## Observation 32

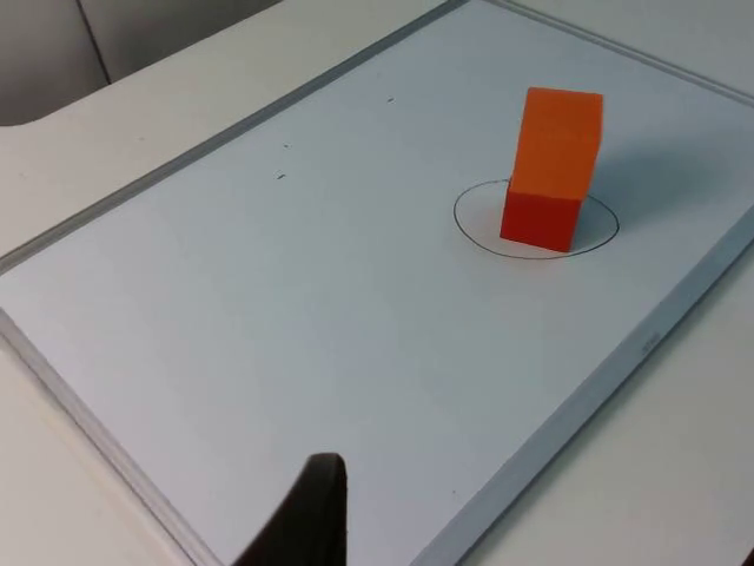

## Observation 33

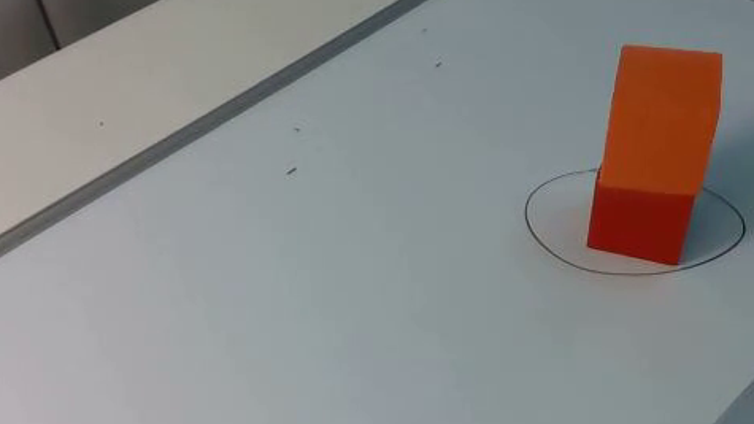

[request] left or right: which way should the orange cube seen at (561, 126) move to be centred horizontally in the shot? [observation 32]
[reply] Left
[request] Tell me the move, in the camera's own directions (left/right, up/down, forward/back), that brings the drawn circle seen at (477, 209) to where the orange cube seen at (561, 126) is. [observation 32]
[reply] Right: 4.2 cm, up: 4.2 cm and back: 9.0 cm
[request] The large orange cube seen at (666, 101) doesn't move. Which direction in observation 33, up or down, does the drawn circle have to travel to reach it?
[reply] Up
